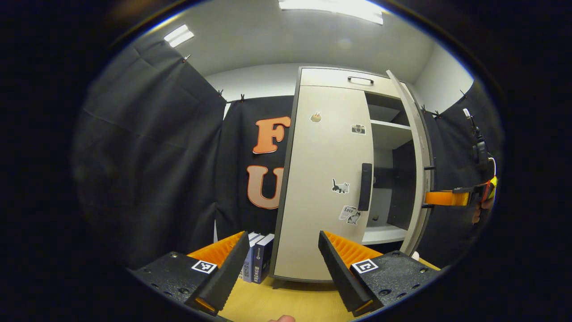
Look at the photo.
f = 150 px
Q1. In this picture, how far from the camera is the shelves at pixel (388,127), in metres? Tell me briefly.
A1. The estimated depth of the shelves at pixel (388,127) from the camera is 0.402 m.

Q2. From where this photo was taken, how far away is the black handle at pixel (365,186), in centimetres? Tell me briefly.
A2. The range from the camera to the black handle at pixel (365,186) is 34.3 cm.

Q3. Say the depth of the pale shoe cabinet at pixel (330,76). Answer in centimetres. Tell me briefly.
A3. The pale shoe cabinet at pixel (330,76) has a depth from the camera of 48.2 cm.

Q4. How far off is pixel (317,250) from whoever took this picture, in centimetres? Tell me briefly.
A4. The camera sees pixel (317,250) at a depth of 36.2 cm.

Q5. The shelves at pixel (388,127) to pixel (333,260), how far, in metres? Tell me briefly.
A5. The 3D distance between the shelves at pixel (388,127) and pixel (333,260) comes to 0.515 m.

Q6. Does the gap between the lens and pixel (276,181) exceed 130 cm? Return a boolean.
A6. False

